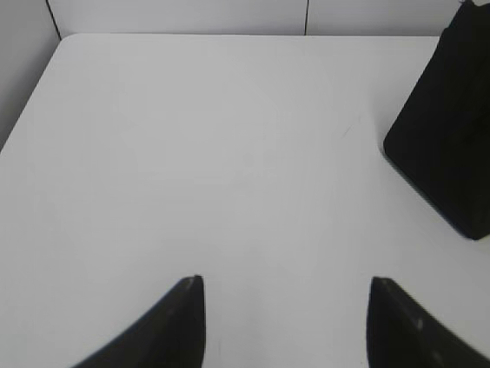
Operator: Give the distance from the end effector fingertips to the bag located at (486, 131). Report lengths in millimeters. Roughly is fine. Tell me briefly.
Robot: The gap is 326 millimetres.
